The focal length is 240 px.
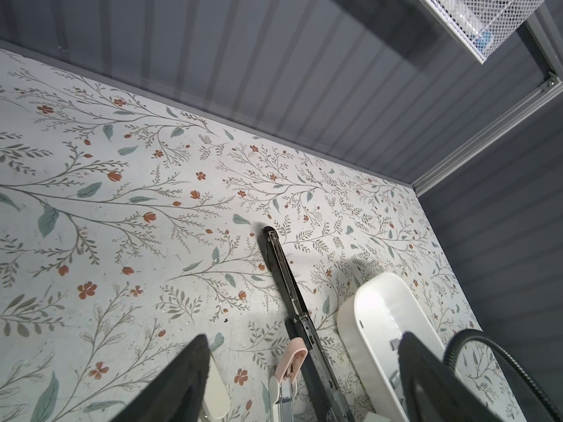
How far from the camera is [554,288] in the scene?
1.684ft

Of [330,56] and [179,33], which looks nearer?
[179,33]

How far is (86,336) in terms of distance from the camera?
0.859 feet

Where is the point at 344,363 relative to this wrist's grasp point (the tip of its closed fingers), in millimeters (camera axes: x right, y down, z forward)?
(92, 175, 273)

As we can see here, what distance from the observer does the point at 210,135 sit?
19.12 inches

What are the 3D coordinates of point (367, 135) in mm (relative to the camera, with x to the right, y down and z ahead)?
(246, -200, 649)

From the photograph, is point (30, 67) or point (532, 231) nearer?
point (30, 67)

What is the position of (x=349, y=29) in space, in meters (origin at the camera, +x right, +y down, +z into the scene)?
(0.129, -0.321, 0.436)

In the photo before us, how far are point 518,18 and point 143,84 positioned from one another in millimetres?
652

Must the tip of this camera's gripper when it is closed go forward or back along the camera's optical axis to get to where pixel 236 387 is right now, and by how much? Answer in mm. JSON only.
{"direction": "forward", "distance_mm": 199}

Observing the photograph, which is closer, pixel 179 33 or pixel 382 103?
pixel 179 33

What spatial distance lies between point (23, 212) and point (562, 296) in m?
0.996

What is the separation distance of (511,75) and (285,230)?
0.670 m

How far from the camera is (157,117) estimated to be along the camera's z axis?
449 millimetres

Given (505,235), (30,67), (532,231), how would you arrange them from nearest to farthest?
1. (30,67)
2. (532,231)
3. (505,235)

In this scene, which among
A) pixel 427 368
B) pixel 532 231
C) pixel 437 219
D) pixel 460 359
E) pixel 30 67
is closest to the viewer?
pixel 427 368

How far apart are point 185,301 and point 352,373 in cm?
27.1

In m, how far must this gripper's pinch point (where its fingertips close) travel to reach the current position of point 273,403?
0.261

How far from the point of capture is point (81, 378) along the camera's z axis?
245mm

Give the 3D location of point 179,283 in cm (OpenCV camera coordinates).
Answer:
(-13.1, 8.9, 32.5)

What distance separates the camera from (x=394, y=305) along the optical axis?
44.5 cm

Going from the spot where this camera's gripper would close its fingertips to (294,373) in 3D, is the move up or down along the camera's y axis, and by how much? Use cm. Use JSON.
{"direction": "down", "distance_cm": 14.0}

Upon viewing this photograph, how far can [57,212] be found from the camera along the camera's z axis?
1.009ft

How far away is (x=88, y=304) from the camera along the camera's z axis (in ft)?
0.904

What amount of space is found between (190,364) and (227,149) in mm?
444

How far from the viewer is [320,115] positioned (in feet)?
1.914

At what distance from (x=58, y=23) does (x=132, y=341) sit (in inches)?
18.26
